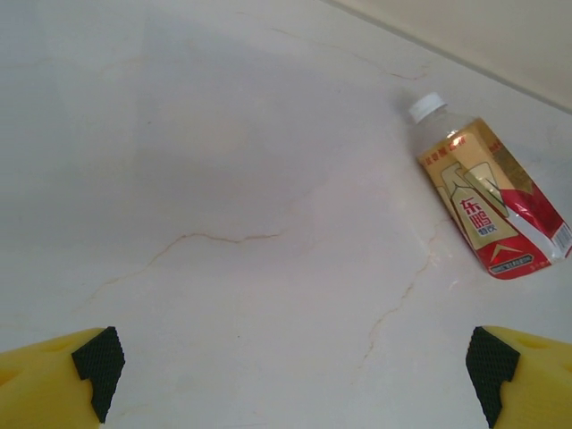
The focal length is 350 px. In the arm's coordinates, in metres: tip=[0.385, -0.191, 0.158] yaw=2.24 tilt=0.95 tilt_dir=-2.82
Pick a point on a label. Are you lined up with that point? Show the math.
Label: pixel (513, 228)
Spot straight below the gripper: (193, 360)
Offset right in the image ≈ 0.244 m
Offset up in the image ≈ 0.102 m
Image right, in the arm's axes = (cos(yaw), sin(yaw)) = (cos(2.24), sin(2.24)) = (-0.620, 0.784)
Image up, in the arm's axes = (-sin(yaw), cos(yaw)) = (-0.784, -0.620)
Move = offset right × image right + offset up × image up = 0.244 × (-0.620, 0.784) + 0.102 × (-0.784, -0.620) = (-0.231, 0.128) m
New position = tip + move = (0.385, -0.191) + (-0.231, 0.128) = (0.154, -0.063) m
Length of the move = √((-0.231)² + 0.128²) = 0.264 m
Lined up (within 0.02 m)? 0.264 ≥ 0.02, so no
